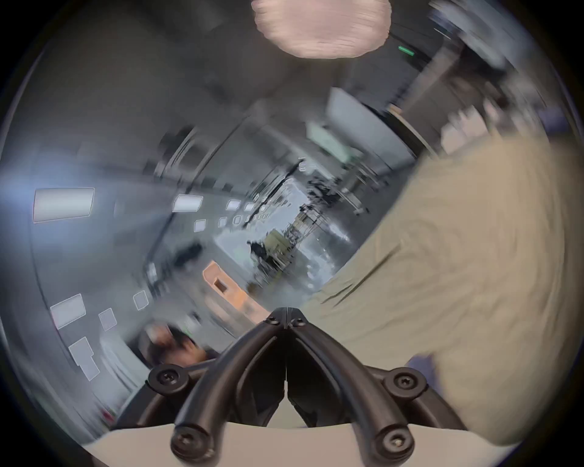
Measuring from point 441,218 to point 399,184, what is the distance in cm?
229.9

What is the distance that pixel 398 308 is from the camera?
1.348ft

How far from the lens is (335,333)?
0.562 metres

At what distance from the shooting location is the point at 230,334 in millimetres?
2293

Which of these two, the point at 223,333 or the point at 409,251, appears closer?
the point at 409,251

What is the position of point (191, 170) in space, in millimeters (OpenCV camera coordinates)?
(-2191, -1391, 3205)

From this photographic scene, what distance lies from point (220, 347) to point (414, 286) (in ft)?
8.418

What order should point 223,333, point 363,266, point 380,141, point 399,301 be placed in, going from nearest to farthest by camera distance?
point 399,301 < point 363,266 < point 223,333 < point 380,141

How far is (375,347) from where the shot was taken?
370 millimetres

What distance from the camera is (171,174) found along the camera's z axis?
2760 millimetres

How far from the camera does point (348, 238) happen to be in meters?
2.837

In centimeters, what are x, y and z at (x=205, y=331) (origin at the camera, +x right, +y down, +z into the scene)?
(-125.0, 140.5, 202.7)

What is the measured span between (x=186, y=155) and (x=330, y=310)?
358.3 centimetres

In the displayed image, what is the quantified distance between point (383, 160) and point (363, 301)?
354.2cm

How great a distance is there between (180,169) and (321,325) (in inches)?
145.16

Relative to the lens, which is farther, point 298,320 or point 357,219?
point 357,219

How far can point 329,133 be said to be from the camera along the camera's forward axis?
3.821 meters

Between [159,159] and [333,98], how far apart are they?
339.7 centimetres

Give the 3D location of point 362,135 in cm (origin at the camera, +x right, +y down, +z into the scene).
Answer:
(139.6, -195.2, 287.8)

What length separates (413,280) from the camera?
438 mm

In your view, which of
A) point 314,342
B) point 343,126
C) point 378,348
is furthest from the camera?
point 343,126

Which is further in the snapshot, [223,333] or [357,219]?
[357,219]

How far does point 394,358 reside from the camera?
0.958 feet
